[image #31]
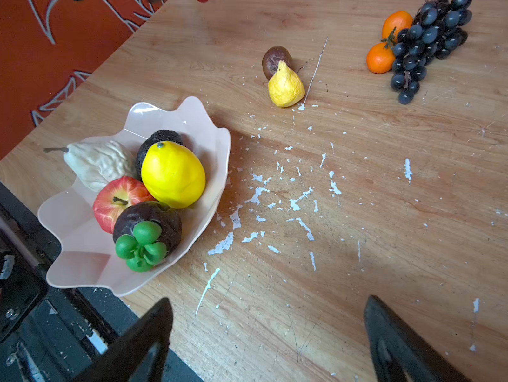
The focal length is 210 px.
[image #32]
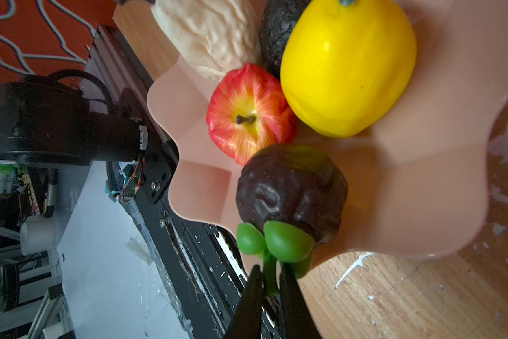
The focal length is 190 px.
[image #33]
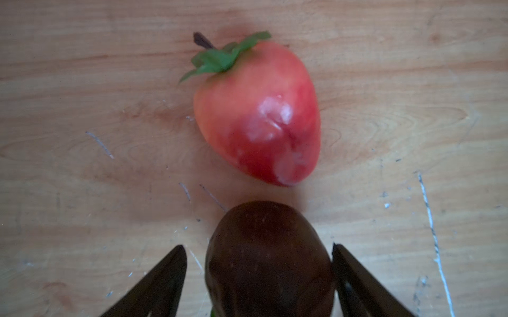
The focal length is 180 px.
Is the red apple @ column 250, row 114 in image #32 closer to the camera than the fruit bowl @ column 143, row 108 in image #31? Yes
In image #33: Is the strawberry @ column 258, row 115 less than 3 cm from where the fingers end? No
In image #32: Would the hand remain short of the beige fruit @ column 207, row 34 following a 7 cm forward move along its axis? Yes
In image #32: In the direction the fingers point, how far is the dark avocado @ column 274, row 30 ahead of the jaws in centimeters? 9.2 cm
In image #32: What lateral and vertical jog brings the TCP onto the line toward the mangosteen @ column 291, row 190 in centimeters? Right 1.0 cm; up 3.7 cm
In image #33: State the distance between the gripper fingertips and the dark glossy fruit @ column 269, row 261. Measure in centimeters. 2.9 cm
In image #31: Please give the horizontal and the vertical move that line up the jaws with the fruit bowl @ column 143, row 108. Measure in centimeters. Left 18.9 cm; up 3.6 cm
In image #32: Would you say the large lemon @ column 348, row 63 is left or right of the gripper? Right
